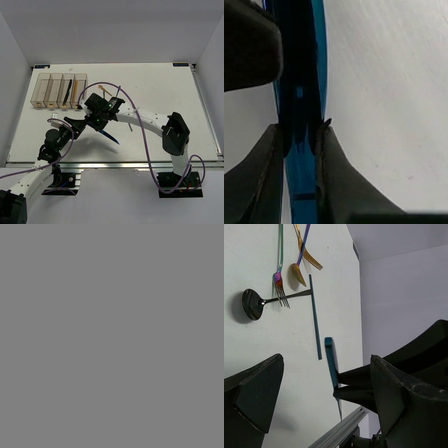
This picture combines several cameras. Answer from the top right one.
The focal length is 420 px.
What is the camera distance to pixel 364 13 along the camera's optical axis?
0.237 m

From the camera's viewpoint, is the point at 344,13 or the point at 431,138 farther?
the point at 431,138

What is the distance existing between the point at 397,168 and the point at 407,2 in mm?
108

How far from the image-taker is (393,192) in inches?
11.37

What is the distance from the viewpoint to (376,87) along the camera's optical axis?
0.257 metres

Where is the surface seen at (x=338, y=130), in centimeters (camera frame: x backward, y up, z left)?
(-27.1, -1.2, -0.2)

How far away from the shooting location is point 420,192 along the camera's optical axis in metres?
0.288

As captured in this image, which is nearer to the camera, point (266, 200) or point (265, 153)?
point (266, 200)

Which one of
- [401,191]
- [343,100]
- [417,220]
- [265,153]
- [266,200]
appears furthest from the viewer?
[401,191]

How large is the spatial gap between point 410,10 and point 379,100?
0.058 m

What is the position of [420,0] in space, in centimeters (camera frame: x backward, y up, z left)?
(-23.3, 6.2, -4.7)

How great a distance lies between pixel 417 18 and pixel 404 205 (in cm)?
12.8

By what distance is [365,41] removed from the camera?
0.245m

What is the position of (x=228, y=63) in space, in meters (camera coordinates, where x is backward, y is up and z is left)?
(-0.082, 0.010, 0.021)

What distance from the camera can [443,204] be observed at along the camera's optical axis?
291mm

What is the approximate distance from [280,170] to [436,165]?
0.194 metres

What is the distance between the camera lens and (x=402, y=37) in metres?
0.242

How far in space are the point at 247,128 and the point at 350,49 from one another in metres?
0.087

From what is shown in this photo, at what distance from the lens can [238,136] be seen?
27.8cm

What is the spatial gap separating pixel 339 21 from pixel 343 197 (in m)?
0.170

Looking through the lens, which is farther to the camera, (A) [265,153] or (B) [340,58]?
(B) [340,58]

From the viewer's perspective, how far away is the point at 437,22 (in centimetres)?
23.7

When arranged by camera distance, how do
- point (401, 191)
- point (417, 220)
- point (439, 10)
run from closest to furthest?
point (417, 220) → point (439, 10) → point (401, 191)
